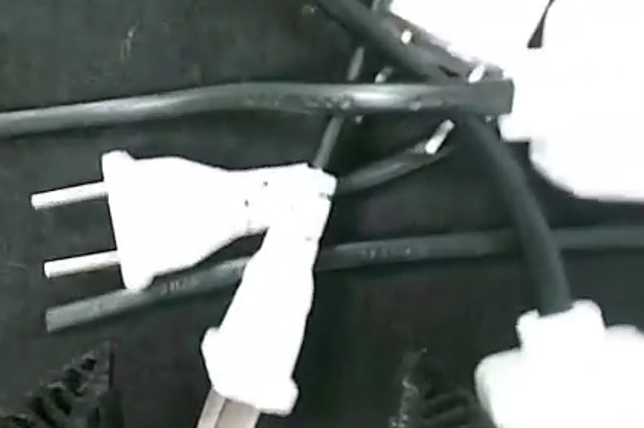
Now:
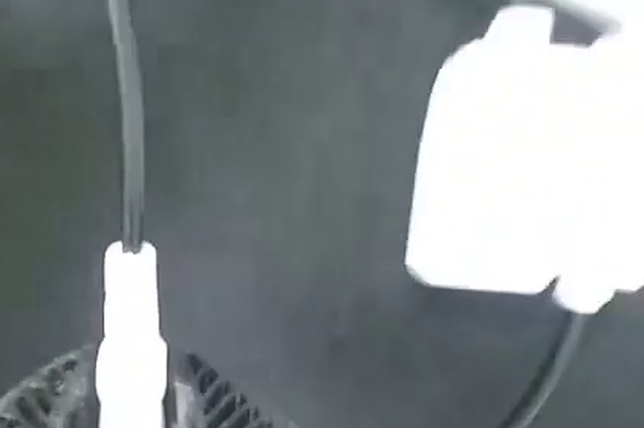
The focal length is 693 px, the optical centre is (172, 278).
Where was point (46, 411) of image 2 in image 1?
on the gripper
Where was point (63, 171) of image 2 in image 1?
out of view
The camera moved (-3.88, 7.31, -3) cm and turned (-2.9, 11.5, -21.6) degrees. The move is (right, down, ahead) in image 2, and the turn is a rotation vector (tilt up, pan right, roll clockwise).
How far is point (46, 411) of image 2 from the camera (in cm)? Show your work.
Same point in image 1: it moves with the camera, so can't triangulate
Estimated depth ≈ 10.8 cm
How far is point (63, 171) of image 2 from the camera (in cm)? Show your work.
Same point in image 1: out of view, so can't triangulate
Estimated depth ≈ 17.8 cm
